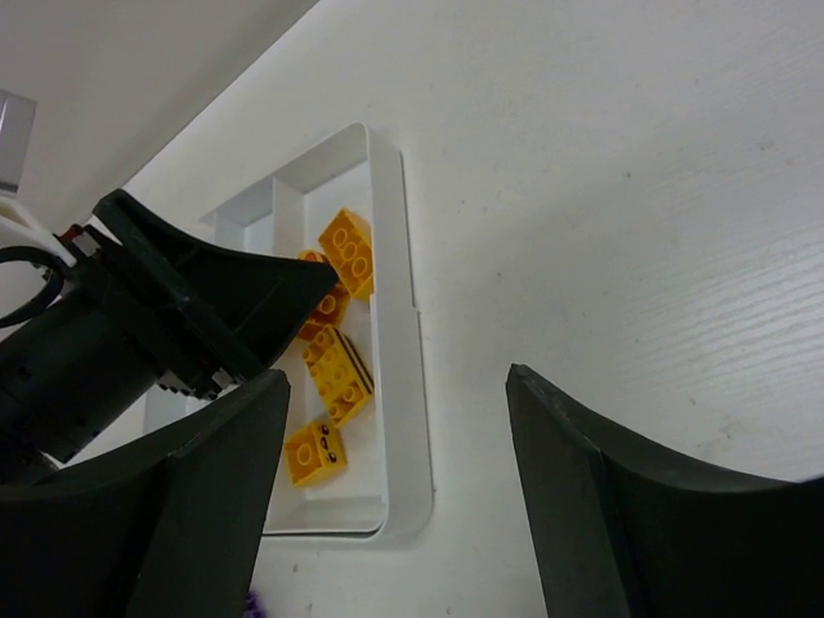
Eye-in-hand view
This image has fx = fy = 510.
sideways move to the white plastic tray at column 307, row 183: 8 centimeters to the left
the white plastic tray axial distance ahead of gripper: 26 centimeters
